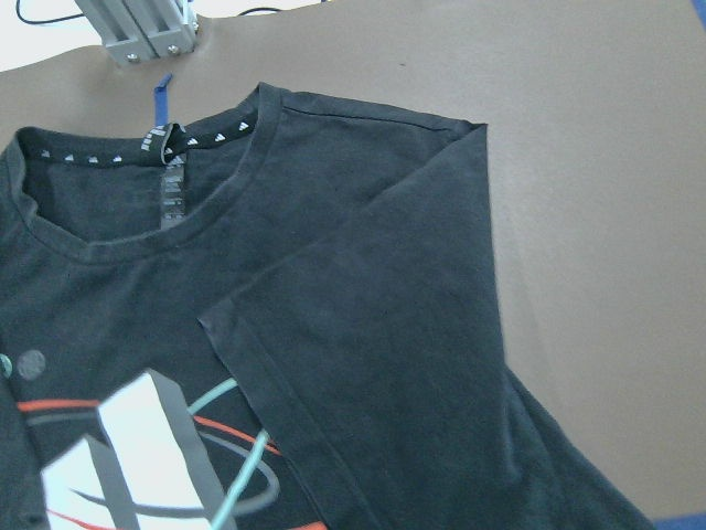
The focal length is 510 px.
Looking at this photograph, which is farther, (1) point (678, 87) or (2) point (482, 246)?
(1) point (678, 87)

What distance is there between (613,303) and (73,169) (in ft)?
1.236

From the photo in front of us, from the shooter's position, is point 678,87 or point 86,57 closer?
point 678,87

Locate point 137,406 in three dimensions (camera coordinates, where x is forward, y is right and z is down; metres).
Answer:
(0.302, -0.128, 0.085)

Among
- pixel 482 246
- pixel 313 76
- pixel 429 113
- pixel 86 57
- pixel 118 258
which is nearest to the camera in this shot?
pixel 482 246

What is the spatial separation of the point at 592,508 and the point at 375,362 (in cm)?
13.1

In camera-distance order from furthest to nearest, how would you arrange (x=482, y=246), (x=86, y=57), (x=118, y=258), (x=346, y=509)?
(x=86, y=57) > (x=118, y=258) > (x=482, y=246) > (x=346, y=509)

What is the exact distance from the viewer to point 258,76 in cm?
38.8

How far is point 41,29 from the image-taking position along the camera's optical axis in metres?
0.596

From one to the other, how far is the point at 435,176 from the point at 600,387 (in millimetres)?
159

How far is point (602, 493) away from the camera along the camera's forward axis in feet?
0.828

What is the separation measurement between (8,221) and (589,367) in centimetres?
39.1

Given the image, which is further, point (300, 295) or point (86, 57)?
point (86, 57)

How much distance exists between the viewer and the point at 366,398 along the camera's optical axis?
11.37 inches

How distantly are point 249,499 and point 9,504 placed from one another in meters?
0.139

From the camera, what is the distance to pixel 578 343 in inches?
11.31

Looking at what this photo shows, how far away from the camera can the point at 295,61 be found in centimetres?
38.9

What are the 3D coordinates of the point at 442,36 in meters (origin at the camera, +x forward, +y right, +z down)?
(0.381, 0.066, -0.169)

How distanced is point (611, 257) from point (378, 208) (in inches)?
5.66

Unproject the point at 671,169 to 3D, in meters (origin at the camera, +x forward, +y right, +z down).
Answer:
(0.319, 0.198, -0.059)

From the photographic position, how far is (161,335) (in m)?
0.317

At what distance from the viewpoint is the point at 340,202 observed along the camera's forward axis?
338mm

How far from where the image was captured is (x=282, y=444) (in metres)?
0.283
